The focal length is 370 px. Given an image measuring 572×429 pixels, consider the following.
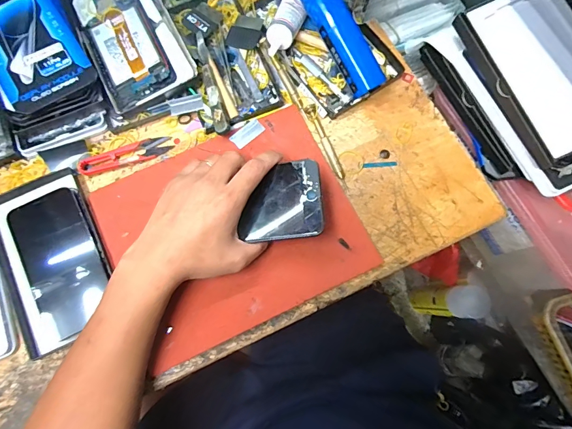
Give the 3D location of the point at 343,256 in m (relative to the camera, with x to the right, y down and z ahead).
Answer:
(0.058, 0.044, 0.392)

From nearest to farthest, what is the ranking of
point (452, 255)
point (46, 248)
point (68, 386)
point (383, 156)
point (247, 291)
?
point (68, 386)
point (247, 291)
point (383, 156)
point (46, 248)
point (452, 255)

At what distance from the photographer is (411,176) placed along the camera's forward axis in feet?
1.39

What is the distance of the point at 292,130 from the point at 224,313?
0.702 ft

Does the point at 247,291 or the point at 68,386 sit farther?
the point at 247,291

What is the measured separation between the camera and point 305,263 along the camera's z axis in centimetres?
38.4

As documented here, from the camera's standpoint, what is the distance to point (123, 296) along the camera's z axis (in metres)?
0.30

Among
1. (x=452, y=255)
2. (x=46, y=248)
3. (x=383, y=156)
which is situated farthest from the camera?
(x=452, y=255)

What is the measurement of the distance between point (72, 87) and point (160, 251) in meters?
0.21

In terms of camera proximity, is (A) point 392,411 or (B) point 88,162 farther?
(A) point 392,411

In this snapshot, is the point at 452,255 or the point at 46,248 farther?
the point at 452,255

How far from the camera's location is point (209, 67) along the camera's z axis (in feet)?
1.37

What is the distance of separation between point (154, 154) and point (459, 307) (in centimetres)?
65.4

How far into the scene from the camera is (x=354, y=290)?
388 millimetres

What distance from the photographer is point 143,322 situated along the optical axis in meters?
0.30

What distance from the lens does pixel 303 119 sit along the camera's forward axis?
1.417ft

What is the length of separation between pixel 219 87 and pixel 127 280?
0.760 ft

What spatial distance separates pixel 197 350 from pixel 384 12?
55.8cm

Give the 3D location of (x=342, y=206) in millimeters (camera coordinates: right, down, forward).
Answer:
(59, -9, 405)

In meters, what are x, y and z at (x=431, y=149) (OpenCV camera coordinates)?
(0.162, -0.073, 0.435)

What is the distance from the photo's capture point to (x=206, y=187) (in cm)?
33.3

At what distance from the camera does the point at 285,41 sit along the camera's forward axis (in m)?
0.42

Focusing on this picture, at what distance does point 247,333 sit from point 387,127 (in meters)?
0.28
